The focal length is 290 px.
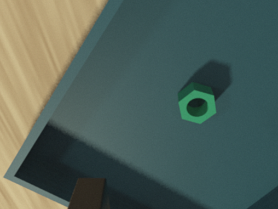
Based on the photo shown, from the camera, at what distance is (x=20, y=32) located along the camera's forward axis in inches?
6.14

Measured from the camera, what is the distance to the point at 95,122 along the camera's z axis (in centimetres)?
17.9

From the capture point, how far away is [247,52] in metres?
0.150

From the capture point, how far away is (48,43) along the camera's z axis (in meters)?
0.158

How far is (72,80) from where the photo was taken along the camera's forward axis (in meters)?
0.141

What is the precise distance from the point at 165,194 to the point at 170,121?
6.4 cm

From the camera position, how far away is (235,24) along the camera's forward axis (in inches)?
5.65

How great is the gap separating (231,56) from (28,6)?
109 millimetres

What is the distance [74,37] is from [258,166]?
0.142m

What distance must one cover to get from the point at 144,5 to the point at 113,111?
0.214ft

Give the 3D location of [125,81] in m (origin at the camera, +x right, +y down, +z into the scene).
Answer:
(-0.008, -0.013, 0.164)

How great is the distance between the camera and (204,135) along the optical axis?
0.179 m

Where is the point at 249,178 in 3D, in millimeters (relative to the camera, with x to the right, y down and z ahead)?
(76, 51, 195)

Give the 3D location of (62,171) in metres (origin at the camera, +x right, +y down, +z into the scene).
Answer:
(-0.054, 0.046, 0.201)

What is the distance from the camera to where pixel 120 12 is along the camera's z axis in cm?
14.4

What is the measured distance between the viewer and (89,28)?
15.2 cm
